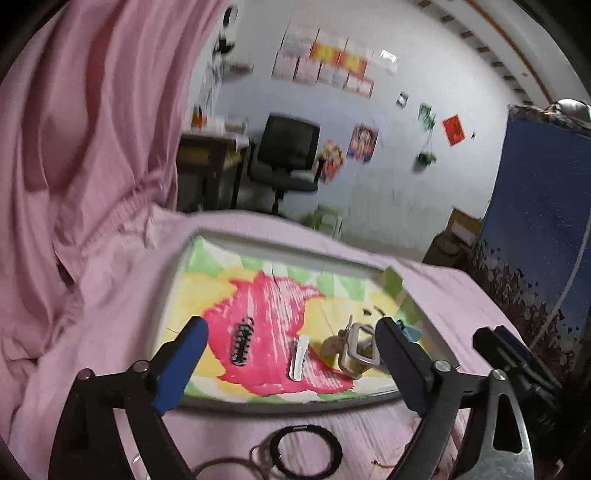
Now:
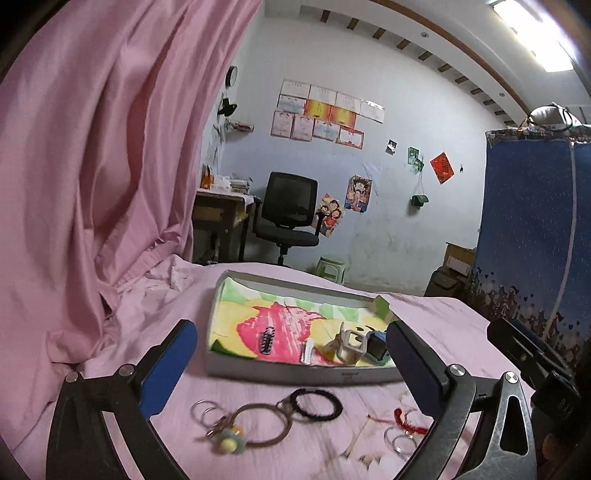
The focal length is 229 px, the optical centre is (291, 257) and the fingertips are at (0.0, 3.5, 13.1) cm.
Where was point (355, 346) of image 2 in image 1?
[364, 350]
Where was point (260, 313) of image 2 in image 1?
[238, 290]
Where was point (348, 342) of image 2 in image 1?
[356, 347]
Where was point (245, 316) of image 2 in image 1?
[217, 295]
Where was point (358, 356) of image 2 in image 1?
[366, 367]
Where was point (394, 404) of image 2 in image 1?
[405, 436]
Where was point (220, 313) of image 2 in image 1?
[182, 293]
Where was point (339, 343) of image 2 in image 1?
[343, 345]
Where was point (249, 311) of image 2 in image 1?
[223, 288]
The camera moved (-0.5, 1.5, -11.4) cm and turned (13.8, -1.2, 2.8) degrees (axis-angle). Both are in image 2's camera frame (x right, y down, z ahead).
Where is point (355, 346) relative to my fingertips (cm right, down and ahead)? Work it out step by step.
In image 1: (364, 350)
Lens distortion: small
With the camera's turn undone = (364, 350) rotated by (-13.8, 1.2, -2.8) degrees = (387, 419)
Parallax in y = 419 − 346 = 73 px
Pixels from centre = 419 − 257 = 162 px
Depth = (focal length × move down − pixels from centre × move ahead) / parallax = (229 × 1.5 − 162 × (-11.4)) / 73 = (343.5 − (-1846.8)) / 73 = 2190.3 / 73 = 30.0 cm
Right of the camera ≈ 9.1 cm
Down from the camera ≈ 12.7 cm
Offset = (right, down, depth) − fingertips = (9.1, 12.7, 30.0) − (0.0, 3.5, 13.1) = (9.1, 9.2, 16.9) cm
Would closing now pinch that exact spot? no
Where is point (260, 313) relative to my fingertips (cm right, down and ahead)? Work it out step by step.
In image 1: (238, 290)
Lens distortion: small
With the camera's turn undone = (238, 290) rotated by (-13.8, 1.2, -2.8) degrees = (243, 352)
Parallax in y = 352 − 313 = 39 px
Pixels from centre = 352 − 257 = 95 px
Depth = (focal length × move down − pixels from centre × move ahead) / parallax = (229 × 1.5 − 95 × (-11.4)) / 39 = (343.5 − (-1083)) / 39 = 1426.5 / 39 = 36.6 cm
Right of the camera ≈ -5.1 cm
Down from the camera ≈ 9.3 cm
Offset = (right, down, depth) − fingertips = (-5.1, 9.3, 36.6) − (0.0, 3.5, 13.1) = (-5.1, 5.8, 23.5) cm
Would closing now pinch that exact spot? no
